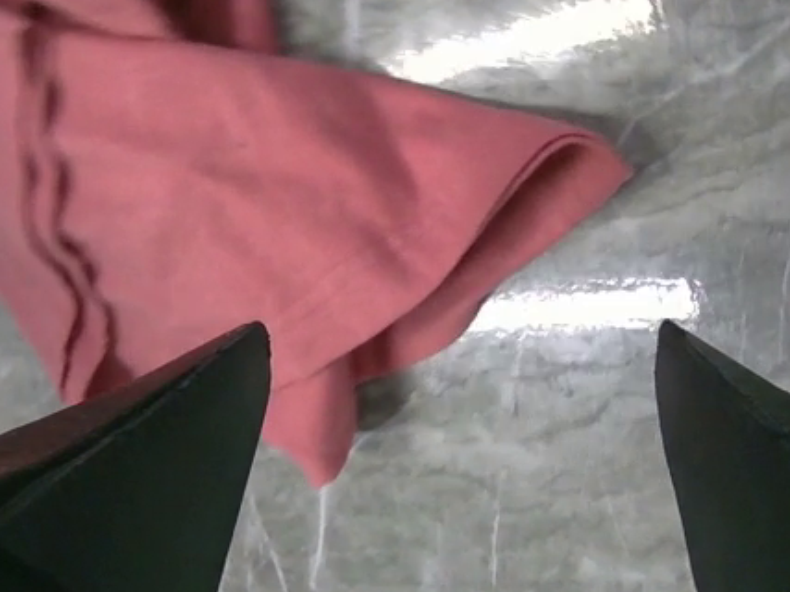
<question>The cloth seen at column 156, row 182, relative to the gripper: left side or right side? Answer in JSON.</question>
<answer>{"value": "left"}</answer>
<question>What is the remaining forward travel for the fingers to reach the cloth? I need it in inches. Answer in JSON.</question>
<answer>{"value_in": 3.4}</answer>
